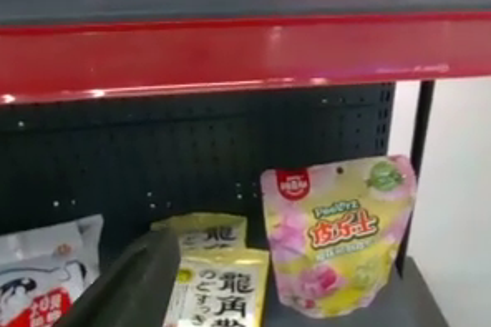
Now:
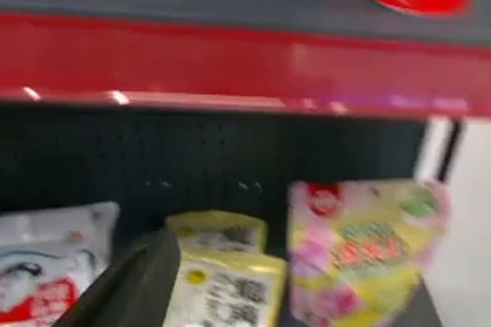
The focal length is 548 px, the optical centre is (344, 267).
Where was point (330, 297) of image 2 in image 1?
[312, 279]
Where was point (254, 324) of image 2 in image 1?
[243, 313]
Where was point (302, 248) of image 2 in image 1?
[278, 233]
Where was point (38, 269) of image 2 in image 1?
[33, 284]
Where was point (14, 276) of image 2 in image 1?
[9, 292]
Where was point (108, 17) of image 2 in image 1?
[55, 22]
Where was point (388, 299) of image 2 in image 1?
[368, 275]
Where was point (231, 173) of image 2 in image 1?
[207, 174]
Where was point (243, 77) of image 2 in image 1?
[185, 64]
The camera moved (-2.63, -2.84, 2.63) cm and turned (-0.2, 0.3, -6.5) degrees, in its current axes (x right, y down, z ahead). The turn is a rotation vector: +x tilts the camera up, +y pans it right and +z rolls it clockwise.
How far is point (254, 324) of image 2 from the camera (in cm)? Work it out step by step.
Same point in image 1: (243, 313)
Lens distortion: small
Without the rotation = (243, 313) rotated by (0.2, -0.3, 6.5) degrees = (236, 299)
Shift in y = 299 - 324 = -25 px
Pixels from centre = 299 - 267 = 32 px
Depth = (focal length × move down - pixels from centre × move ahead) / shift = (548 × (-2.84) - 32 × 2.63) / (-25) = (-1556.32 - 84.16) / (-25) = -1640.48 / (-25) = 65.6 cm
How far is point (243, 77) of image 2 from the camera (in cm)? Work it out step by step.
Same point in image 1: (185, 64)
Lens distortion: small
Without the rotation = (185, 64) rotated by (0.2, -0.3, 6.5) degrees = (206, 45)
Shift in x = 206 - 243 = -37 px
Pixels from centre = 206 - 344 = -138 px
Depth = (focal length × move right - pixels from centre × move ahead) / shift = (548 × (-2.63) - (-138) × 2.63) / (-37) = (-1441.24 - (-362.94)) / (-37) = -1078.3 / (-37) = 29.1 cm
